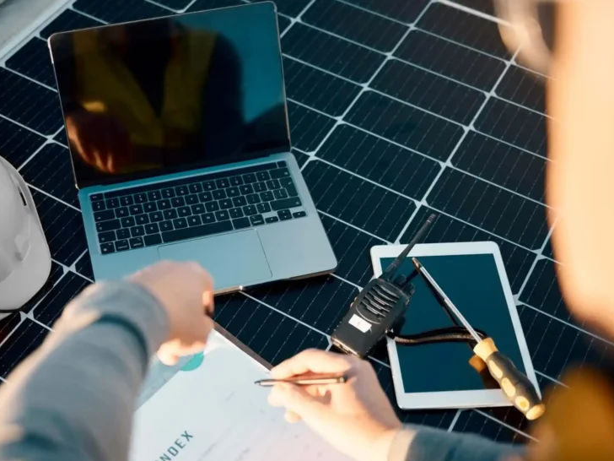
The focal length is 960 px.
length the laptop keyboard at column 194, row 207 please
~0.260 m
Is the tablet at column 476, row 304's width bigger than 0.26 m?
No
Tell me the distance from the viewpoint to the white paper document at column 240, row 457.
~1.072 m
